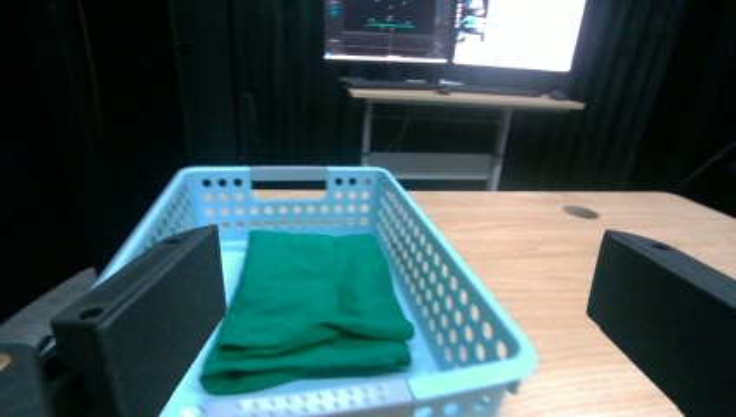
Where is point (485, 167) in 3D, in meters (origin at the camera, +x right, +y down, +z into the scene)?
(0.651, -0.231, 2.096)

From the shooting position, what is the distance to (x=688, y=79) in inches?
51.98

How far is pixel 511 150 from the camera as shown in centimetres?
239.3

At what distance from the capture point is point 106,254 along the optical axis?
47.17 inches

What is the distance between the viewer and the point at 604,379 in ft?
0.891

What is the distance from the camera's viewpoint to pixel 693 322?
0.214ft

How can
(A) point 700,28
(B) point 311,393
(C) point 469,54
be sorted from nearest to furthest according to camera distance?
(B) point 311,393 → (A) point 700,28 → (C) point 469,54

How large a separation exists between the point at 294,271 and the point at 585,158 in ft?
8.780

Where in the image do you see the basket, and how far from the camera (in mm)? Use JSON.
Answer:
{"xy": [434, 304], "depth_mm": 276}

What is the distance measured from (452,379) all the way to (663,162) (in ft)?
5.487

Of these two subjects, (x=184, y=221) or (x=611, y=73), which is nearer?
(x=184, y=221)

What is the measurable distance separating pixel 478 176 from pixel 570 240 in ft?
5.573

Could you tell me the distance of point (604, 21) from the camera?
2.150m

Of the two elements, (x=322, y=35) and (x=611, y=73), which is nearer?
(x=322, y=35)

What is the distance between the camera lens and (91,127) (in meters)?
1.078

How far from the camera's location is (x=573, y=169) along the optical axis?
2517 mm

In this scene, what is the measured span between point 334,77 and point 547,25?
1.073 metres

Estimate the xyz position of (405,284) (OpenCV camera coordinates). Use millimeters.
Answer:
(33, 66, 335)

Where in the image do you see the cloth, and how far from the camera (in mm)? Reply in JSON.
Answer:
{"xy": [313, 304], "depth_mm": 294}
